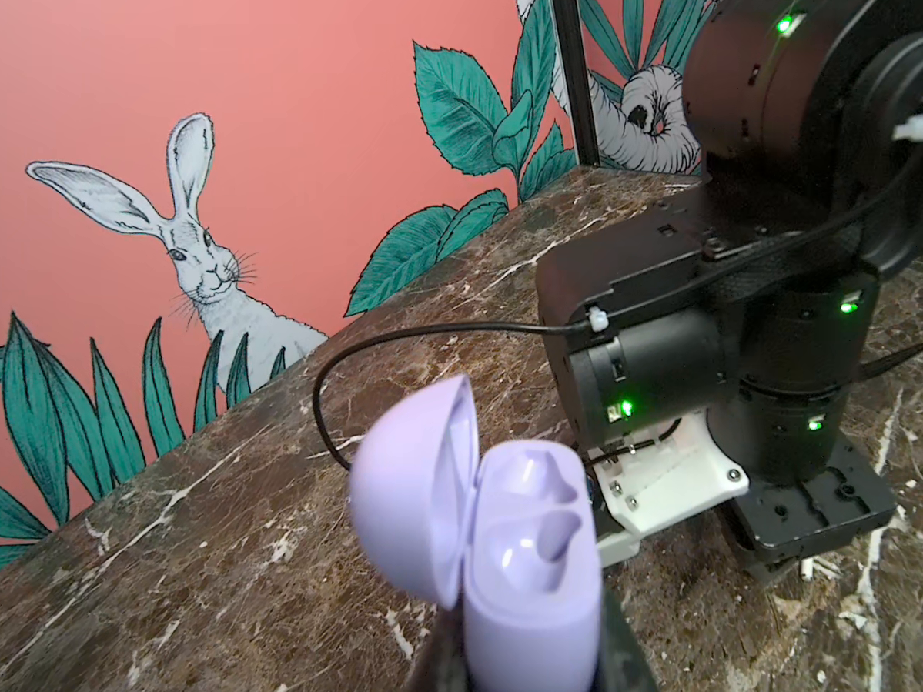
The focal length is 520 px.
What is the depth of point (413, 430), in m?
0.080
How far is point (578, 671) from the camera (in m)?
0.070
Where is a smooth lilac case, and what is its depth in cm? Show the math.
Pixel: (485, 557)
Opposite edges: (431, 600), (585, 483)
Span in the image = sqrt((585 - 431)^2 + (600 - 483)^2) = 193 px
Real span ≈ 2.8 cm
Distance from the camera = focal length * real span / span in the image = 520 * 2.8 / 193 = 7.5 cm
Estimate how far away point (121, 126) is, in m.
0.527
